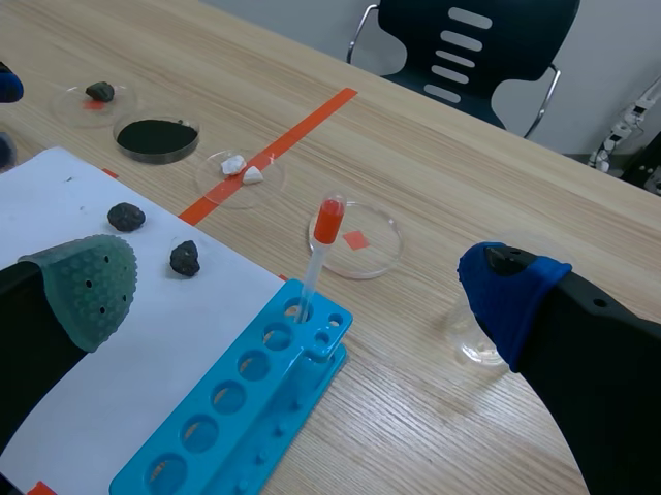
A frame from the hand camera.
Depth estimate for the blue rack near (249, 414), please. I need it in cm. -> 20.8
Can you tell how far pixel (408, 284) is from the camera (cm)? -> 36.6
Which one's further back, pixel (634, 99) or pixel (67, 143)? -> pixel (634, 99)
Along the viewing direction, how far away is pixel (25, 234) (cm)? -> 34.0
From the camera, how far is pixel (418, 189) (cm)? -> 45.1
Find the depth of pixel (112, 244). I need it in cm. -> 9.8
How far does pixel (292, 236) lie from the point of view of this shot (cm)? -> 38.2
